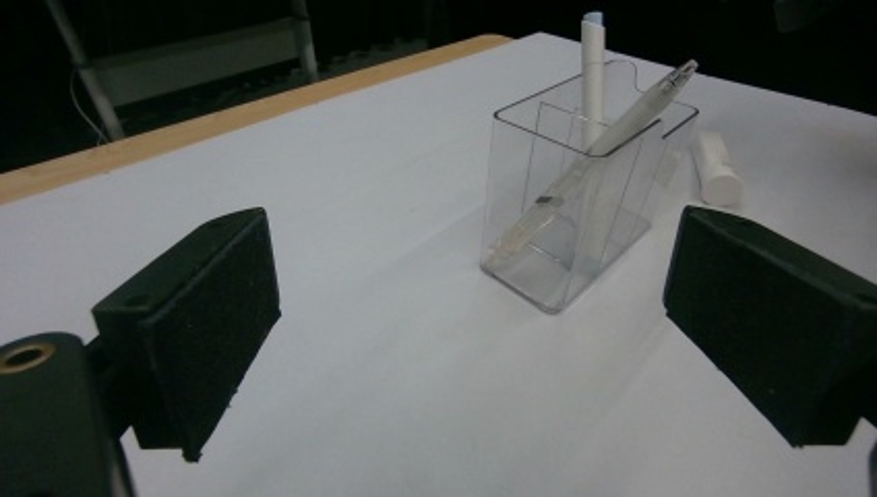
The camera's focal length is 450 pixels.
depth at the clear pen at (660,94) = 19.8 cm.
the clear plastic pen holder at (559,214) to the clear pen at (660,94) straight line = 6.9 cm.
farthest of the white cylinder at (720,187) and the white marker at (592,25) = The white cylinder.
